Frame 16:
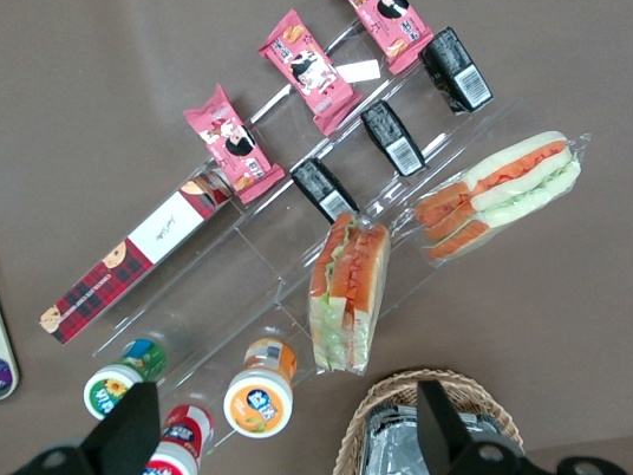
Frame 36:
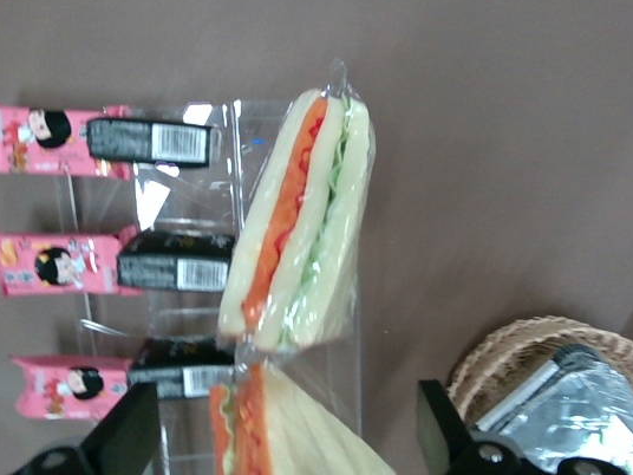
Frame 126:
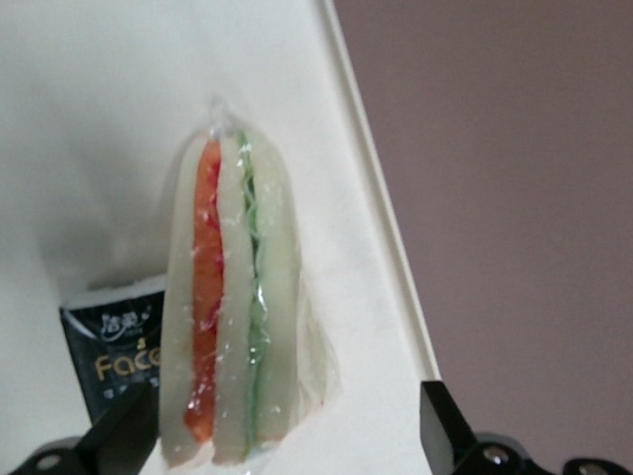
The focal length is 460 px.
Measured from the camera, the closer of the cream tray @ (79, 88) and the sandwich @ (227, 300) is the sandwich.
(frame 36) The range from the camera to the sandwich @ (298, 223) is 21.9 cm.
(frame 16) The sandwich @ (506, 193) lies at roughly 32.2 cm from the camera.
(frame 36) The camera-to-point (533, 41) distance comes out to 42.2 cm.
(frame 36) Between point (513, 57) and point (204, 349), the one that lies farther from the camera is point (513, 57).
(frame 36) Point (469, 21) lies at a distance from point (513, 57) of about 5.4 cm.
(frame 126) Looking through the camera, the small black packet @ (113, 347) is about 20.9 cm away.
